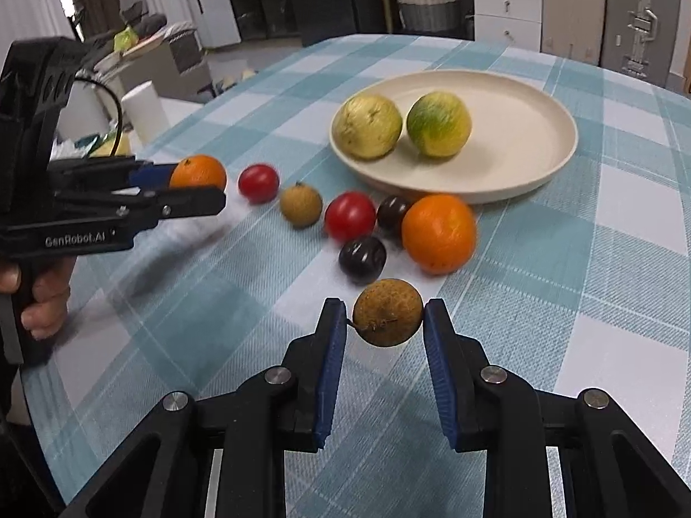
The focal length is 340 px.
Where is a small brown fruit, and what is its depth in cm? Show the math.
Position in the image: (388, 312)
Edges: (363, 291), (413, 335)
Size in pixels = √((413 - 363)² + (335 - 291)²) = 67 px
True size ≈ 2.4 cm
Distance from the camera = focal length · true size / size in pixels = 340 · 2.4 / 67 = 12.2 cm
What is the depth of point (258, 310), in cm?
18.6
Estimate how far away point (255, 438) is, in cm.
5.4
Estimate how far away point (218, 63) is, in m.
2.572
